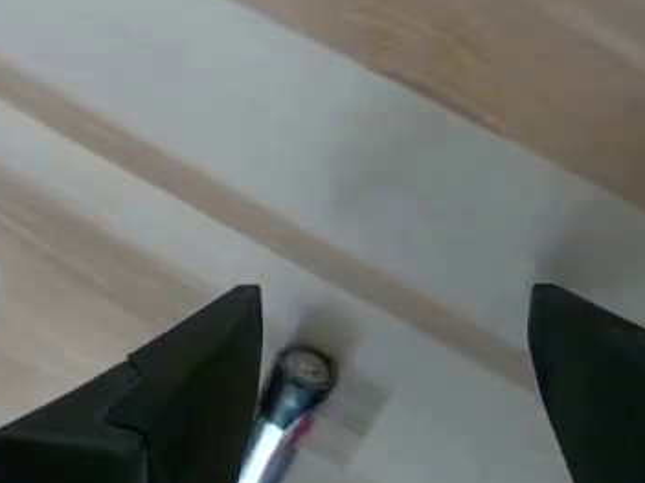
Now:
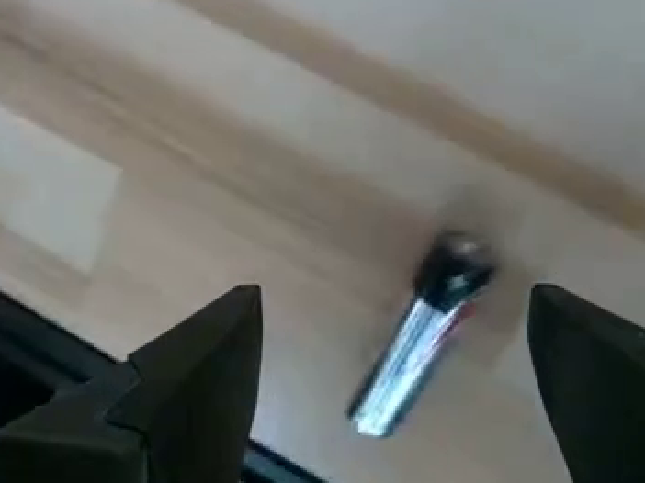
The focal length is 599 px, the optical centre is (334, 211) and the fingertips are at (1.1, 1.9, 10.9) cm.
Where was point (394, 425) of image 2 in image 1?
out of view
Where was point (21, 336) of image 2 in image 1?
out of view
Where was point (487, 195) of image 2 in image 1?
[332, 313]
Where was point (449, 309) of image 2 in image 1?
[288, 426]
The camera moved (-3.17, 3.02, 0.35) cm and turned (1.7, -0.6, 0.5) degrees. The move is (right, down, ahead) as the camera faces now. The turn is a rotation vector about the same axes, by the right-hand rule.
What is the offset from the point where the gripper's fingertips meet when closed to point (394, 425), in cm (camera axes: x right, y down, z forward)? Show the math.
In image 1: out of view, so can't triangulate
Estimated depth ≈ 14.2 cm
Right of the camera = (x - centre x) · depth / focal length = (394 - 334) · 14.2 / 599 = 1.4 cm
Down from the camera = (y - centre y) · depth / focal length = (425 - 211) · 14.2 / 599 = 5.1 cm
Offset = (right, down, depth) - fingertips = (1.4, 5.1, 14.2) - (1.1, 1.9, 10.9) = (0.3, 3.2, 3.3) cm
If I closed now, would that point be between the fingertips? no
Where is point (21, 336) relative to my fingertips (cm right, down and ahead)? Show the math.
In image 1: out of view, so can't triangulate
Estimated depth ≈ 17.8 cm
Right of the camera = (x - centre x) · depth / focal length = (21 - 334) · 17.8 / 599 = -9.3 cm
Down from the camera = (y - centre y) · depth / focal length = (336 - 211) · 17.8 / 599 = 3.7 cm
Offset = (right, down, depth) - fingertips = (-9.3, 3.7, 17.8) - (1.1, 1.9, 10.9) = (-10.4, 1.8, 6.9) cm
If I closed now, would that point be between the fingertips? no
